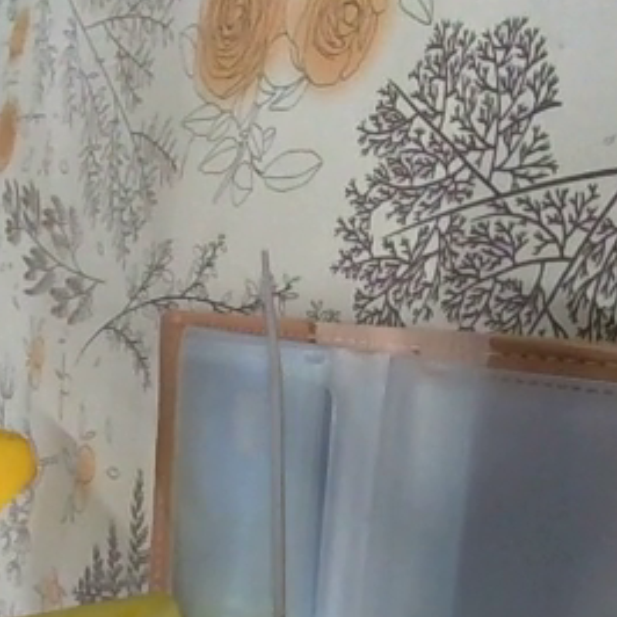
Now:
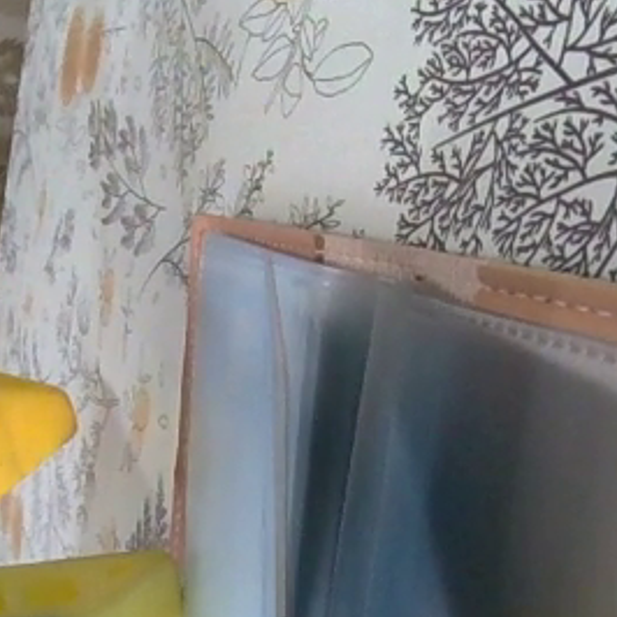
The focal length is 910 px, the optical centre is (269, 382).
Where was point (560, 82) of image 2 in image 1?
[490, 193]
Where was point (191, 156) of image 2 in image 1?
[132, 235]
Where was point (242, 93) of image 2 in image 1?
[188, 184]
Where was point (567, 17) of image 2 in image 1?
[492, 146]
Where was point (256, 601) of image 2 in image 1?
[240, 615]
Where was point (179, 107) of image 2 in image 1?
[116, 192]
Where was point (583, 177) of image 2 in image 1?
[513, 263]
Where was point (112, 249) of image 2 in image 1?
[40, 318]
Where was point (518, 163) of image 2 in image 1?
[459, 251]
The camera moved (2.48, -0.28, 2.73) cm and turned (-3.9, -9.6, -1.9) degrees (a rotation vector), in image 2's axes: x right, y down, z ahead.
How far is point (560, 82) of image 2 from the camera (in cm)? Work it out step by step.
Same point in image 1: (490, 193)
Lens distortion: small
With the camera's turn undone = (490, 193) rotated by (3.9, 9.6, 1.9) degrees = (673, 125)
Shift in x = 673 - 560 = 113 px
Pixels from centre = 673 - 269 = 404 px
Depth = (focal length * move right - pixels from centre * move ahead) / shift = (910 * 2.48 - 404 * 2.73) / 113 = (2256.8 - 1102.92) / 113 = 1153.88 / 113 = 10.2 cm
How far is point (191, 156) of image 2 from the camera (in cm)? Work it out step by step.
Same point in image 1: (132, 235)
Lens distortion: small
With the camera's turn undone = (132, 235) rotated by (3.9, 9.6, 1.9) degrees = (291, 170)
Shift in x = 291 - 191 = 100 px
Pixels from centre = 291 - 269 = 22 px
Depth = (focal length * move right - pixels from centre * move ahead) / shift = (910 * 2.48 - 22 * 2.73) / 100 = (2256.8 - 60.06) / 100 = 2196.74 / 100 = 22.0 cm
